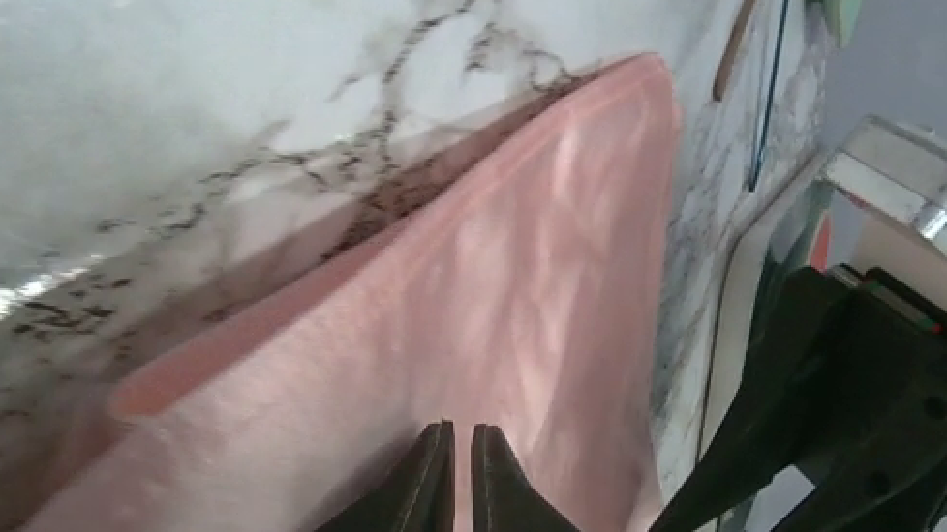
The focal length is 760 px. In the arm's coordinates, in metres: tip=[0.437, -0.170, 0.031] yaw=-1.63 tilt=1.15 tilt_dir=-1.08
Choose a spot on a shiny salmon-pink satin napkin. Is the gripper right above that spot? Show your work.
Shiny salmon-pink satin napkin: pixel (500, 306)
Going straight down, the gripper lands at: (403, 425)
Gap right in the image: about 0.037 m
Gap up in the image: about 0.014 m
Image right, in the arm's axes = (cos(yaw), sin(yaw)) = (cos(-1.63), sin(-1.63)) = (-0.059, -0.998)
Image up, in the arm's axes = (-sin(yaw), cos(yaw)) = (0.998, -0.059)
Move = gap right * image right + gap up * image up = 0.037 * (-0.059, -0.998) + 0.014 * (0.998, -0.059) = (0.012, -0.038) m
Target = tip + move = (0.437, -0.170) + (0.012, -0.038) = (0.449, -0.208) m
Distance to move = sqrt(0.012^2 + (-0.038)^2) = 0.040 m
Lined up (within 0.02 m)? 0.040 >= 0.02, so no
